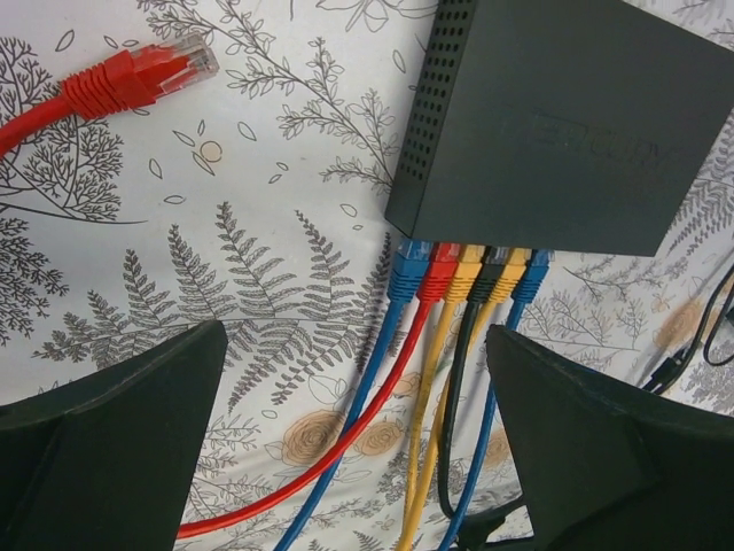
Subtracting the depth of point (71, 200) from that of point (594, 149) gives forty-four millimetres.
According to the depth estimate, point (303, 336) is two hundred seven millimetres from the camera.
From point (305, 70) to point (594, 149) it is one hundred twenty-five millimetres.
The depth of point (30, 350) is one hundred sixty-two millimetres.
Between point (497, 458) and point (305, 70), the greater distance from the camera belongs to point (497, 458).
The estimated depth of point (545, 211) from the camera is one hundred ninety-four millimetres.
